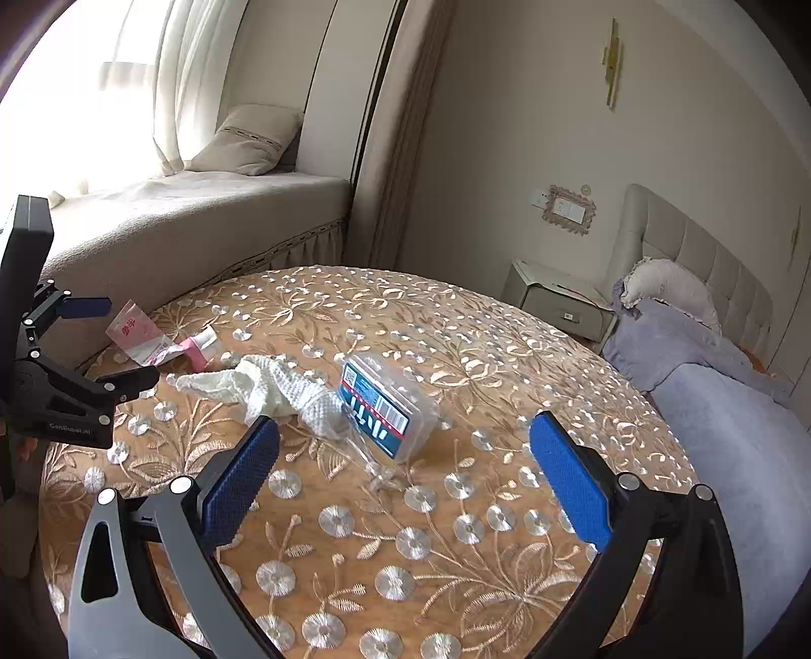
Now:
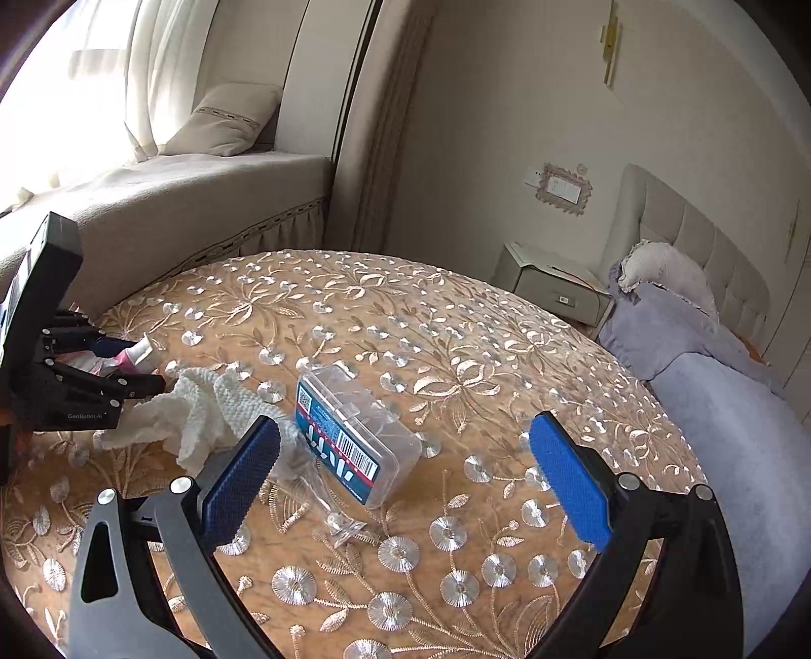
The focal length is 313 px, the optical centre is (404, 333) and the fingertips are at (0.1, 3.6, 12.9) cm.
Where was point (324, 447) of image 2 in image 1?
[364, 413]
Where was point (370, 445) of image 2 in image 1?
[403, 405]
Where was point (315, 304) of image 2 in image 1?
[346, 312]
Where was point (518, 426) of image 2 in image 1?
[516, 411]
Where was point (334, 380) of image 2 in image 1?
[372, 363]
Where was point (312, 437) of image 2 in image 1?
[354, 406]
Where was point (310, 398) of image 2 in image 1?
[355, 374]
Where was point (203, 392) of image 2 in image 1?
[263, 372]
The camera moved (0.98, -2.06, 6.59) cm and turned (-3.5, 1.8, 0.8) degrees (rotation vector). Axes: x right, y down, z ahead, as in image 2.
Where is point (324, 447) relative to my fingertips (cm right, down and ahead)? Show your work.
Same point in image 1: (364, 413)
Lens distortion: too large to triangulate
Estimated depth ≈ 17.7 cm
Right of the camera ≈ -4.9 cm
Down from the camera ≈ 7.0 cm
From the fingertips = (right, down, depth) - fingertips = (-4.9, 7.0, 17.7) - (0.1, 3.6, 12.9) = (-5.0, 3.4, 4.8) cm
If I closed now, would that point be between the fingertips? no
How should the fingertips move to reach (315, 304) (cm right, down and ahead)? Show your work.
Same point in image 1: (346, 312)
Lens distortion: too large to triangulate
Estimated depth ≈ 34.8 cm
Right of the camera ≈ -10.3 cm
Down from the camera ≈ -3.2 cm
From the fingertips = (right, down, depth) - fingertips = (-10.3, -3.2, 34.8) - (0.1, 3.6, 12.9) = (-10.4, -6.8, 21.9) cm
If I closed now, would that point be between the fingertips? no
